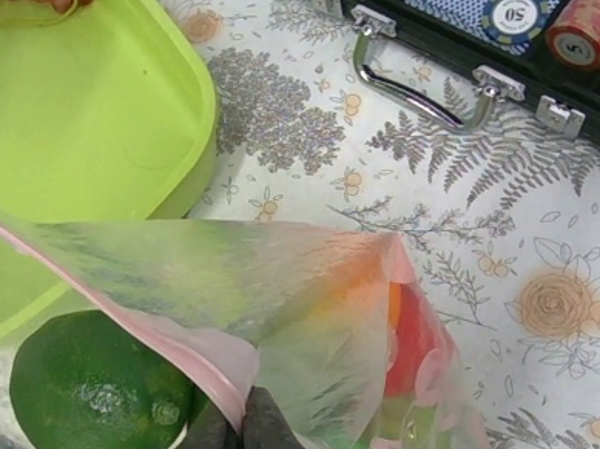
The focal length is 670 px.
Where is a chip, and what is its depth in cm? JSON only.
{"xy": [514, 19], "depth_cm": 42.2}
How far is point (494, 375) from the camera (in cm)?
41.0
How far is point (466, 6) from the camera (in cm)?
43.5
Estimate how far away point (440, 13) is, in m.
0.441
